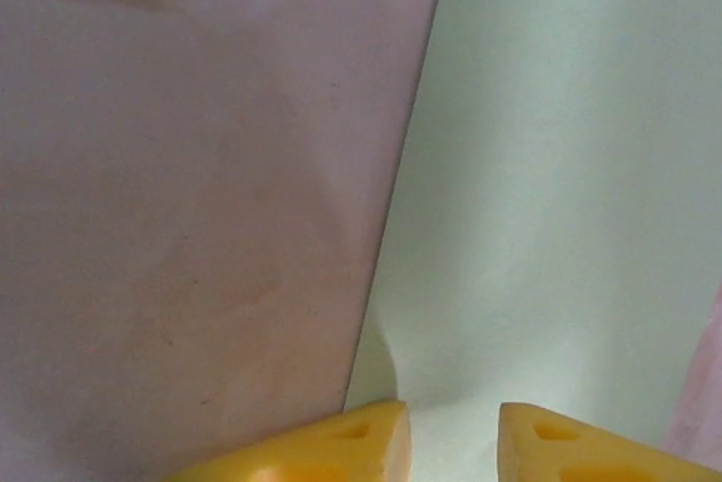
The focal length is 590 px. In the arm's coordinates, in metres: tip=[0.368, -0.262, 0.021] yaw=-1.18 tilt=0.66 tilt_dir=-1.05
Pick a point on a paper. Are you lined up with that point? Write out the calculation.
Paper: at (575, 153)
Where the gripper would land, going straight down: (434, 413)
Error right in the image ≈ 0.028 m
Error up in the image ≈ 0.040 m
Image right, in the arm's axes = (cos(yaw), sin(yaw)) = (cos(-1.18), sin(-1.18)) = (0.381, -0.925)
Image up, in the arm's axes = (-sin(yaw), cos(yaw)) = (0.925, 0.381)
Move = error right × image right + error up × image up = 0.028 × (0.381, -0.925) + 0.040 × (0.925, 0.381) = (0.048, -0.011) m
New position = tip + move = (0.368, -0.262) + (0.048, -0.011) = (0.416, -0.273) m
Distance to move = √(0.048² + (-0.011)²) = 0.049 m
Lined up (within 0.02 m)? 0.049 ≥ 0.02, so no
